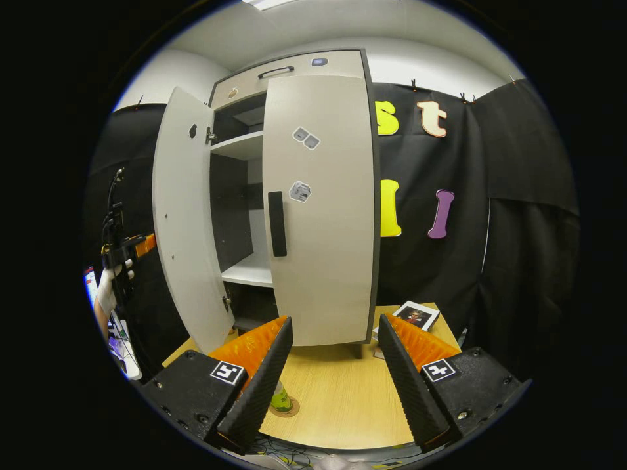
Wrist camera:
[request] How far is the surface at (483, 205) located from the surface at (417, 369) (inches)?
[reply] Estimated: 45.7 inches.
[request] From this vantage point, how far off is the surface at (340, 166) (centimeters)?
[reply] It's about 39.4 centimeters away.
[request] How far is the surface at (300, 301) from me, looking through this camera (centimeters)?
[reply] Estimated at 47.0 centimeters.
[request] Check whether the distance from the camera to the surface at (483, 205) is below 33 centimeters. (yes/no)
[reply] no
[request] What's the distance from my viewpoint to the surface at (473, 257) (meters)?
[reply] Roughly 0.834 meters.
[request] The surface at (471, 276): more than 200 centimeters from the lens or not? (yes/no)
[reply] no
